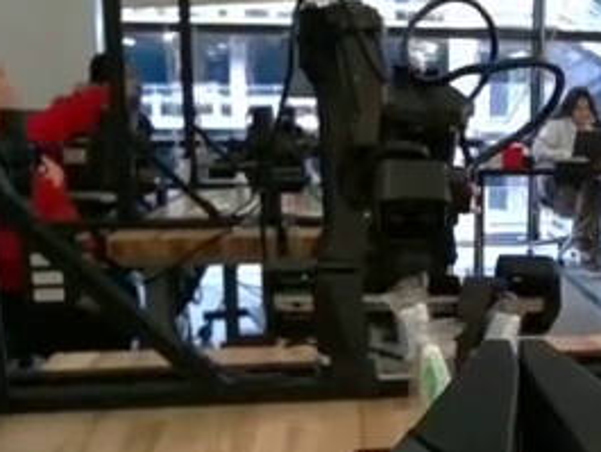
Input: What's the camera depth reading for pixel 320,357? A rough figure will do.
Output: roughly 0.80 meters
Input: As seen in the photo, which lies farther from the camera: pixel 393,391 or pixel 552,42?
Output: pixel 552,42
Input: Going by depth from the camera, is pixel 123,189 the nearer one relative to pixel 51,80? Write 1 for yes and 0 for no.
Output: 1
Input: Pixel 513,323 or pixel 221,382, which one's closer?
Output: pixel 513,323
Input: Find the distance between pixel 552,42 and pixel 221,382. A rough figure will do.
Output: roughly 4.27 meters
